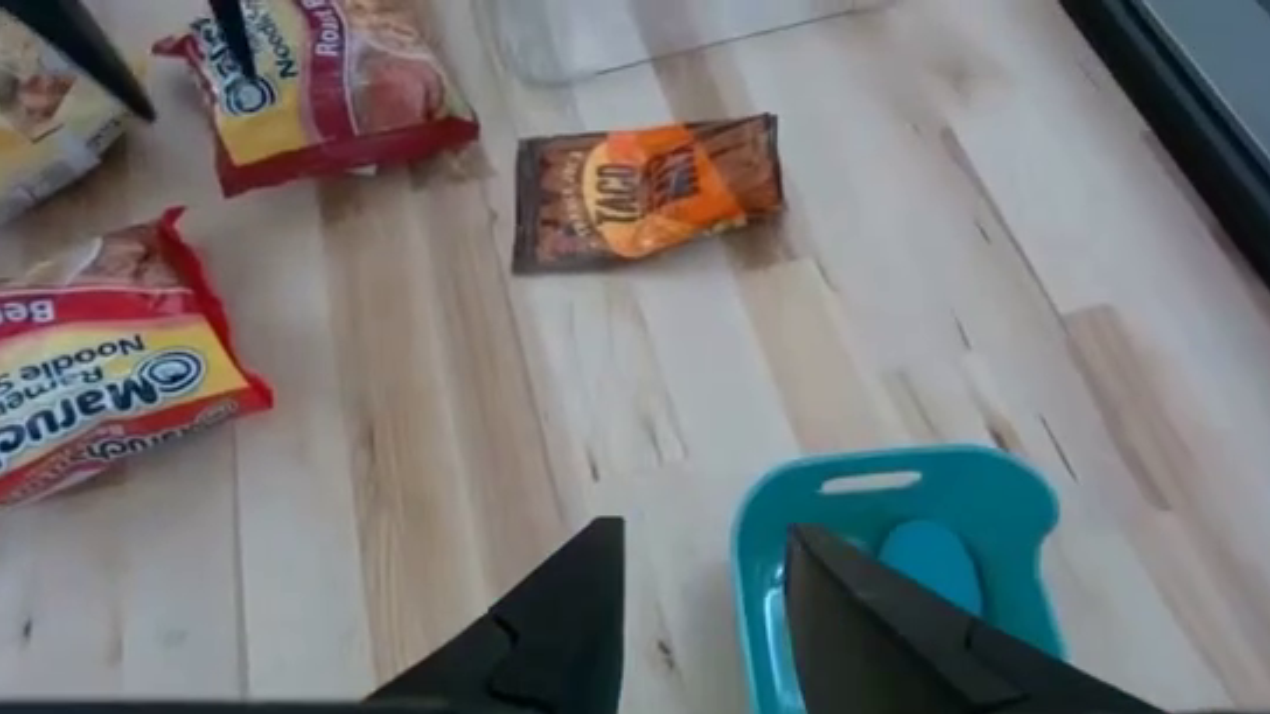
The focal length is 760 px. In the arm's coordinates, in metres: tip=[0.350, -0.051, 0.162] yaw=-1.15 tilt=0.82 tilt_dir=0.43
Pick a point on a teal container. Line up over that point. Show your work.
Teal container: pixel (960, 488)
Where the gripper would land: (668, 695)
Gap right in the image ≈ 0.097 m
Gap up in the image ≈ 0.062 m
Image right, in the arm's axes = (cos(yaw), sin(yaw)) = (cos(-1.15), sin(-1.15)) = (0.408, -0.913)
Image up, in the arm's axes = (-sin(yaw), cos(yaw)) = (0.913, 0.408)
Move = gap right × image right + gap up × image up = 0.097 × (0.408, -0.913) + 0.062 × (0.913, 0.408) = (0.096, -0.063) m
Target = tip + move = (0.350, -0.051) + (0.096, -0.063) = (0.446, -0.114) m
Distance to move = √(0.096² + (-0.063)²) = 0.115 m
Lined up to begin with (within 0.02 m)? 0.115 ≥ 0.02, so no
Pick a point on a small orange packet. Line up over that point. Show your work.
Small orange packet: pixel (624, 190)
Where the gripper would land: (668, 695)
Gap right in the image ≈ -0.019 m
Gap up in the image ≈ 0.220 m
Image right, in the arm's axes = (cos(yaw), sin(yaw)) = (cos(-1.15), sin(-1.15)) = (0.408, -0.913)
Image up, in the arm's axes = (-sin(yaw), cos(yaw)) = (0.913, 0.408)
Move = gap right × image right + gap up × image up = -0.019 × (0.408, -0.913) + 0.220 × (0.913, 0.408) = (0.193, 0.107) m
Target = tip + move = (0.350, -0.051) + (0.193, 0.107) = (0.543, 0.056) m
Distance to move = √(0.193² + 0.107²) = 0.221 m
Lined up to begin with (within 0.02 m)? 0.221 ≥ 0.02, so no
